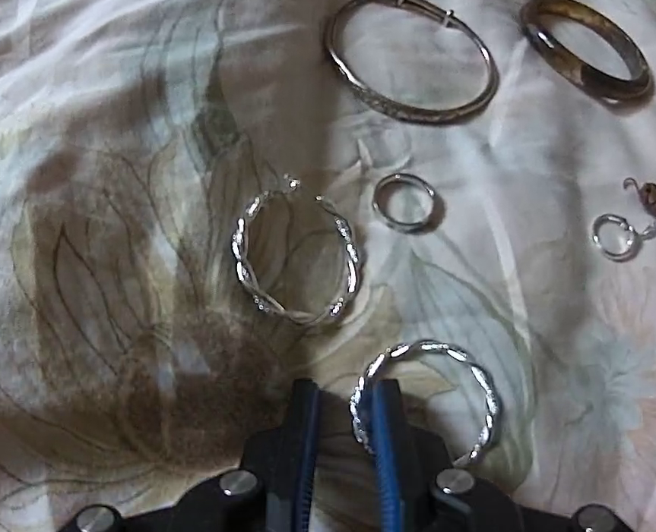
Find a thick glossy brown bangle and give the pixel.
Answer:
(586, 53)

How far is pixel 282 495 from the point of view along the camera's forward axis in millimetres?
77

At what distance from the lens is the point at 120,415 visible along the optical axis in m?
0.10

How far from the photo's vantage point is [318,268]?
0.413 ft

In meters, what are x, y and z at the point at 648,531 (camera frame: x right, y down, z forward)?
(0.103, 0.086, 0.106)

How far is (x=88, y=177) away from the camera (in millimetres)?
104

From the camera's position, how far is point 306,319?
0.12 m

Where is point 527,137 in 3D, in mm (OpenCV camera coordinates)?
(74, -49, 160)

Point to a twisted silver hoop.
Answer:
(429, 398)

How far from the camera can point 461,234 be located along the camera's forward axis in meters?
0.14

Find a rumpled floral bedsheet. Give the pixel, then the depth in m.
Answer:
[11, 80], 0.119 m

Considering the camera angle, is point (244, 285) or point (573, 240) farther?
point (573, 240)

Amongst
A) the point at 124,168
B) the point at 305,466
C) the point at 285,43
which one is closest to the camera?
the point at 305,466

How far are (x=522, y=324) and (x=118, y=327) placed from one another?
0.11 m

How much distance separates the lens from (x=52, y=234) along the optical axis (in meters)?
0.10

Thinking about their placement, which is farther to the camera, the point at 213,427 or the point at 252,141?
the point at 252,141

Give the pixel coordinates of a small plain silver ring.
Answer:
[406, 203]

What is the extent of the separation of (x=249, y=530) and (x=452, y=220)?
10.6 centimetres

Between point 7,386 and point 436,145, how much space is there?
0.472 ft

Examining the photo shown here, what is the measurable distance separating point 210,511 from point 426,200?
0.11 metres

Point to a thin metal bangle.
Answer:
(411, 61)

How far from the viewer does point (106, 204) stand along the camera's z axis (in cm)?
10.5
